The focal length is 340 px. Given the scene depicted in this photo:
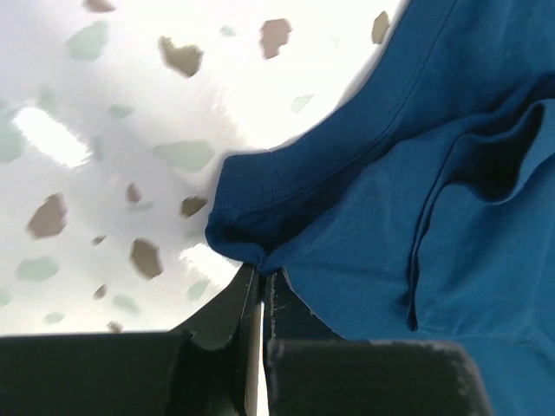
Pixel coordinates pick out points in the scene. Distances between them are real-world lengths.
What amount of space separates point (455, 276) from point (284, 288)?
0.470 feet

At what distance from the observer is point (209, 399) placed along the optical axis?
5.0 centimetres

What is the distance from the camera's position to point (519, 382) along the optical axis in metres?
0.262

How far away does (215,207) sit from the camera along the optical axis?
154mm

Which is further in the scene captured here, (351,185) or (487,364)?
(487,364)

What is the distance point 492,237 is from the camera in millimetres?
202

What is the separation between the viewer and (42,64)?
4.74 inches

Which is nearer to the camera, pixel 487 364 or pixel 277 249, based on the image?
pixel 277 249

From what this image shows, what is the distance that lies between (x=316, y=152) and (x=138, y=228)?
8.9cm

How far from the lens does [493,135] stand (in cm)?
18.2

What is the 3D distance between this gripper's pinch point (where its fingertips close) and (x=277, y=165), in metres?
0.047

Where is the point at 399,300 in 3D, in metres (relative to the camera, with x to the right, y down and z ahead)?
(0.069, 0.053, 0.201)

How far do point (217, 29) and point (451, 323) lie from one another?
0.215 m

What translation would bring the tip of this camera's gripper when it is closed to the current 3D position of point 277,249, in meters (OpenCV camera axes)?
(0.005, -0.006, 0.015)

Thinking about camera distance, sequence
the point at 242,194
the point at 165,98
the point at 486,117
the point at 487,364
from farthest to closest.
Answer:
the point at 487,364 > the point at 486,117 > the point at 242,194 > the point at 165,98

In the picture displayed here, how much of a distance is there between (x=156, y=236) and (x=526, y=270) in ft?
0.733

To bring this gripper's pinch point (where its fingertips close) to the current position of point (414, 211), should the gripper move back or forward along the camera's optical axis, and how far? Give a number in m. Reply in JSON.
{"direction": "forward", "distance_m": 0.039}

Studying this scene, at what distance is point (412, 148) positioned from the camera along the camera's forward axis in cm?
17.4

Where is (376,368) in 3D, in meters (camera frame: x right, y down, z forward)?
(0.009, 0.015, 0.032)

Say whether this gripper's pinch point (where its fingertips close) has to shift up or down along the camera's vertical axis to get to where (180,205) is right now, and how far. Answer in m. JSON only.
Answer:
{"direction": "up", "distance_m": 0.027}

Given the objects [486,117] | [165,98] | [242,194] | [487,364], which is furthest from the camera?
[487,364]

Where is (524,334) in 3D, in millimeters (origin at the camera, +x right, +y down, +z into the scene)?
(174, 89, 241)

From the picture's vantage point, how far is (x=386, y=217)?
0.180m

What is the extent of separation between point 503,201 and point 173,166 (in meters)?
0.177

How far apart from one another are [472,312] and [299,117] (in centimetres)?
17.0

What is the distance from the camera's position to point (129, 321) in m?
0.165

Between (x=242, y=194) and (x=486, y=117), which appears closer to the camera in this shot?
(x=242, y=194)
